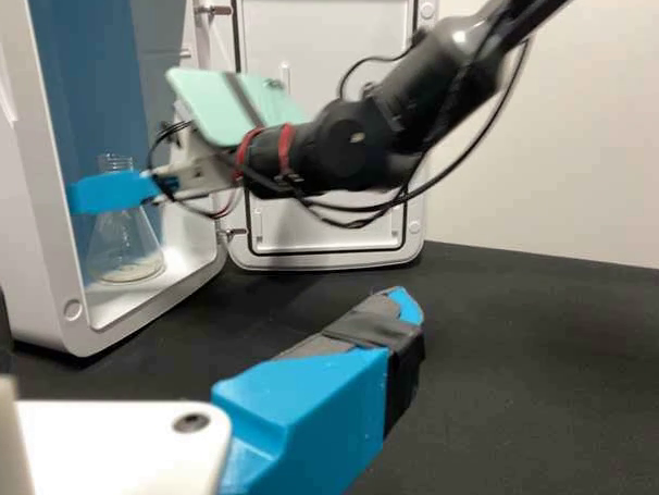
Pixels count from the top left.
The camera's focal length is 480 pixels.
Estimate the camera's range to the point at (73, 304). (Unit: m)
~0.417 meters
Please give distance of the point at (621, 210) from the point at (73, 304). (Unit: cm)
~69.7 centimeters
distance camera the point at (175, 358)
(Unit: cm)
~45.3 centimeters
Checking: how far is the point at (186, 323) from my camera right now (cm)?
~51.8 centimeters
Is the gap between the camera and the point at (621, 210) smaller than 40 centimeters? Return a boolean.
False
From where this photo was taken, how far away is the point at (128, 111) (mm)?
~597 millimeters
